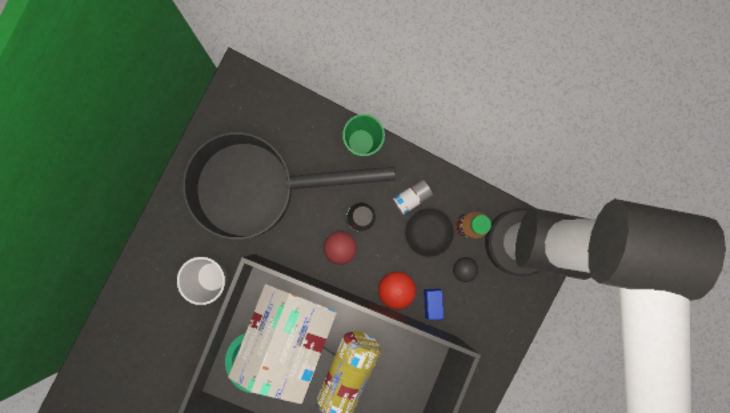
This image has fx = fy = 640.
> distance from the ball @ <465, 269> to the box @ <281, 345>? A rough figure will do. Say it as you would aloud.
Thirty-four centimetres
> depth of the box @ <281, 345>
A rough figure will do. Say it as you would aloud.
Ninety-three centimetres
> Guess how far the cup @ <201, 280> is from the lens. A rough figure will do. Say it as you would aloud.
One hundred nine centimetres
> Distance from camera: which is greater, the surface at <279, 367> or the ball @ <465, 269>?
The ball @ <465, 269>
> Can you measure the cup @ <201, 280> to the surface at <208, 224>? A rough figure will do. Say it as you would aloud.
Eleven centimetres
